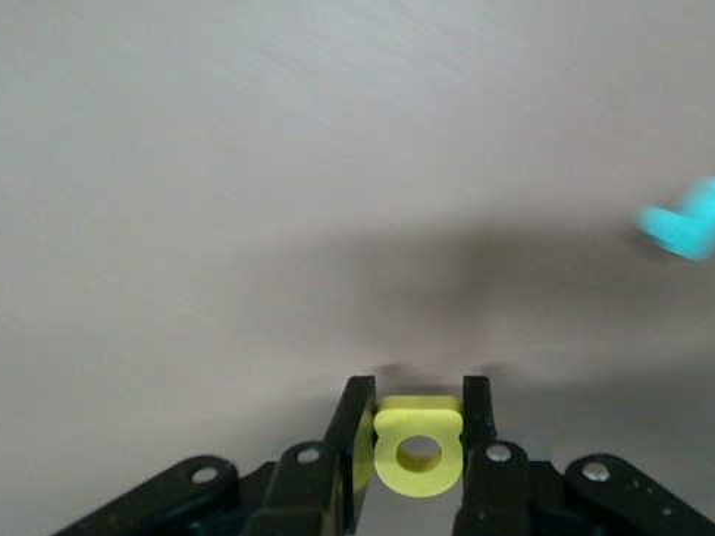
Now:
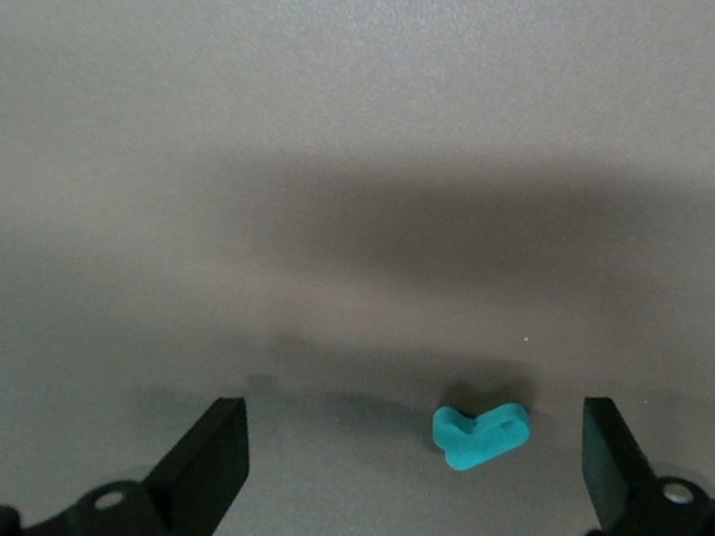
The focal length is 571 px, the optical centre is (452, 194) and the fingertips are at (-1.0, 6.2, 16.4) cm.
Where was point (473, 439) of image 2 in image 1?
[693, 218]
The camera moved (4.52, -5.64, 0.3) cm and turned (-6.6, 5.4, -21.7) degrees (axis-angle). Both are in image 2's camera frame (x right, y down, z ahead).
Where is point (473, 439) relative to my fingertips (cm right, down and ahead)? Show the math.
Same point in image 1: (693, 218)
Lens distortion: small
Without the rotation = (693, 218) rotated by (6.6, -5.4, 21.7) degrees = (619, 228)
Shift in y = 228 - 439 = -211 px
Pixels from centre = 228 - 194 = 34 px
Depth = (focal length * move down - pixels from centre * move ahead) / shift = (571 * (-5.64) - 34 * 0.3) / (-211) = (-3220.44 - 10.2) / (-211) = -3230.64 / (-211) = 15.3 cm
Right of the camera = (x - centre x) * depth / focal length = (473 - 452) * 15.3 / 571 = 0.6 cm
Down from the camera = (y - centre y) * depth / focal length = (439 - 194) * 15.3 / 571 = 6.6 cm
Offset = (right, down, depth) - fingertips = (0.6, 6.6, 15.3) - (-1.0, 6.2, 16.4) = (1.6, 0.4, -1.1) cm
Between the fingers? yes
